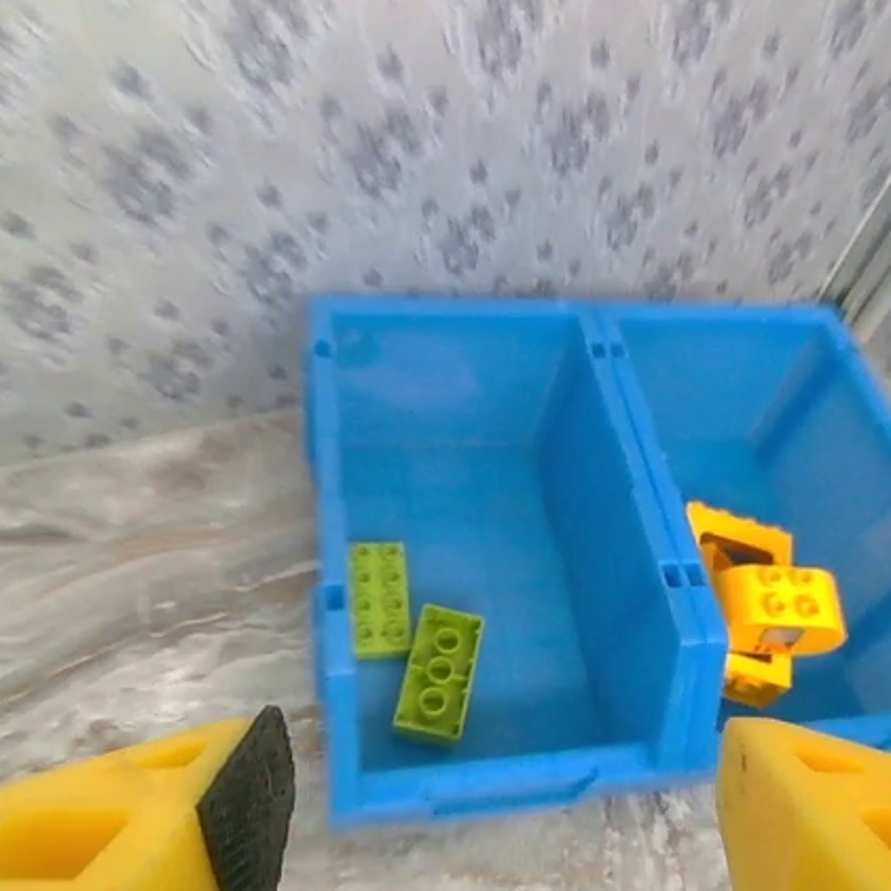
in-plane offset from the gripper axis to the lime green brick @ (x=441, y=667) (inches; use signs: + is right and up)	[-1, -8]
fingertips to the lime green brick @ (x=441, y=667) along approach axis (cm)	26
